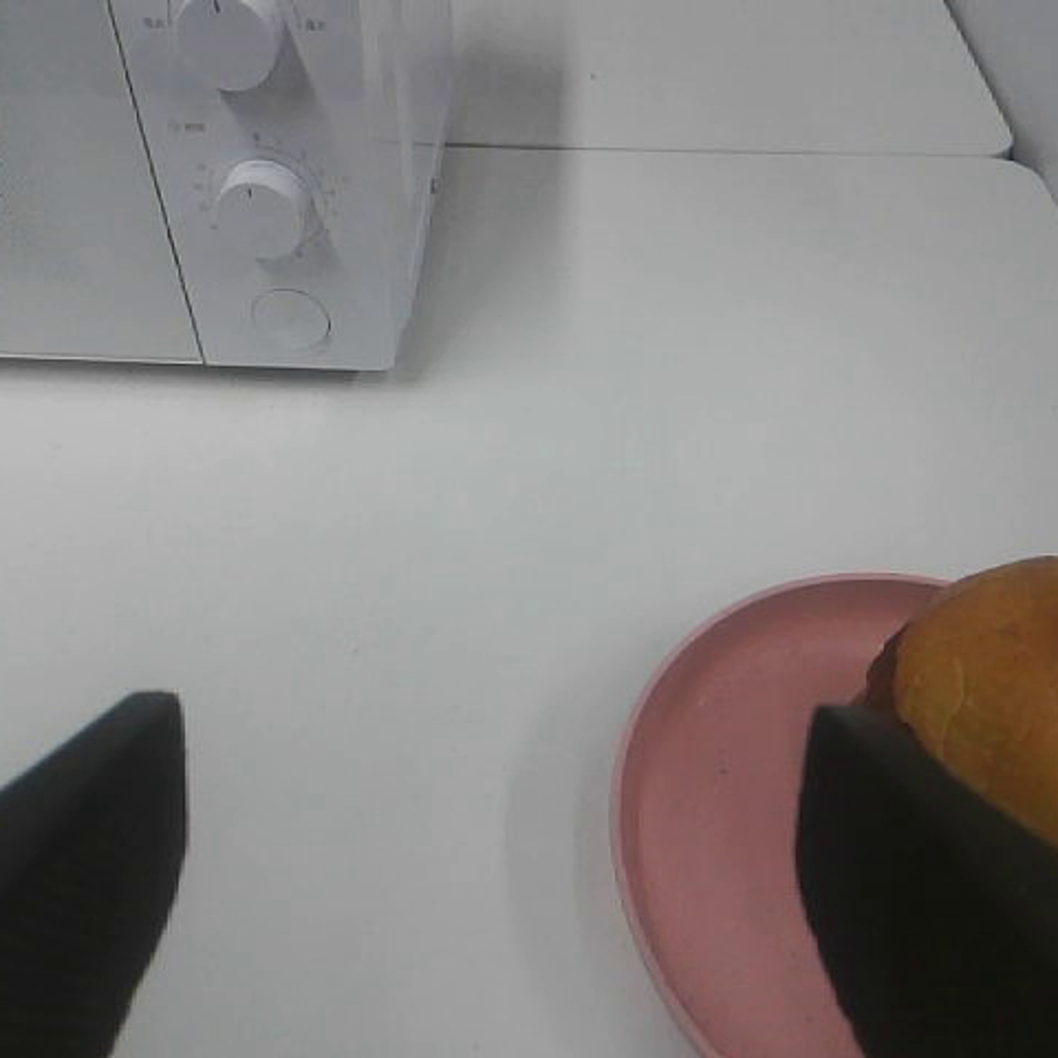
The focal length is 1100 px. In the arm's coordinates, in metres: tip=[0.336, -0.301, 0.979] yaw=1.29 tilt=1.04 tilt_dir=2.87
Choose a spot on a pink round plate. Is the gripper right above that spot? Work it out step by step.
Pink round plate: pixel (735, 752)
Going straight down, the gripper lands: below the picture
Error right in the picture ≈ 0.087 m
Error up in the picture ≈ 0.122 m
Picture right, in the arm's axes = (cos(yaw), sin(yaw)) = (cos(1.29), sin(1.29)) = (0.277, 0.961)
Picture up, in the arm's axes = (-sin(yaw), cos(yaw)) = (-0.961, 0.277)
Move = error right * picture right + error up * picture up = 0.087 * (0.277, 0.961) + 0.122 * (-0.961, 0.277) = (-0.093, 0.117) m
Target = tip + move = (0.336, -0.301) + (-0.093, 0.117) = (0.243, -0.184) m
Length of the move = sqrt((-0.093)^2 + 0.117^2) = 0.149 m
Lined up (within 0.02 m)? 0.149 >= 0.02, so no
